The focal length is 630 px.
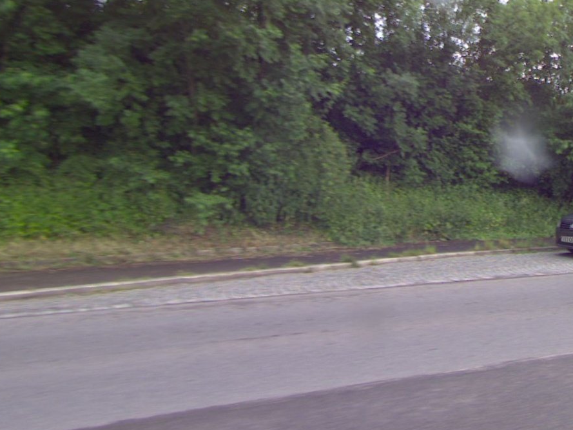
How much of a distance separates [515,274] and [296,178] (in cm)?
620

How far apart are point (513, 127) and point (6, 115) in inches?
495

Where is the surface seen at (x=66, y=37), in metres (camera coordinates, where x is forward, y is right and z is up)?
(12.65, -4.07, 3.25)

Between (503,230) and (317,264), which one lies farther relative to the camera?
(503,230)

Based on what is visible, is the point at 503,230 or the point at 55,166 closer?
the point at 55,166

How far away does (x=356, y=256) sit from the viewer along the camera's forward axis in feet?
36.2

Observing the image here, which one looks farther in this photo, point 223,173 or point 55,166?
point 223,173

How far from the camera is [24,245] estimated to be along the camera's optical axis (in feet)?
34.9

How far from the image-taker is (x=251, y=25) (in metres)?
11.0

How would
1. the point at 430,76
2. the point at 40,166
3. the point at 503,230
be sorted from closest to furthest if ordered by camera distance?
the point at 40,166 → the point at 503,230 → the point at 430,76

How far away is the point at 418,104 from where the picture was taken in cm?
1598

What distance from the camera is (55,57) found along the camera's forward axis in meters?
12.9

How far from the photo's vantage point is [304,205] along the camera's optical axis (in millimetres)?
14113

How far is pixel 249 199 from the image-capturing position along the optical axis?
13323mm

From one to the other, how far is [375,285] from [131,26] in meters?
6.39

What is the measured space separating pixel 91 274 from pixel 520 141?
40.5 feet

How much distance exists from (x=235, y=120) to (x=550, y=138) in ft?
29.0

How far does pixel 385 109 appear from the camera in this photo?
1565cm

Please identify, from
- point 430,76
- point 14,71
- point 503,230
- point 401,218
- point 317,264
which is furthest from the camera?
point 430,76

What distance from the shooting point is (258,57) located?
13.8 metres

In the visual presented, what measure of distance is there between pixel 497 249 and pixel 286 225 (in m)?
4.45

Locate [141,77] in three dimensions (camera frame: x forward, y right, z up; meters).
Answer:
(12.36, -2.65, 2.50)

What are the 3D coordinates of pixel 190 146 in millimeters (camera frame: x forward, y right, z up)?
(13228, -1887, 1340)
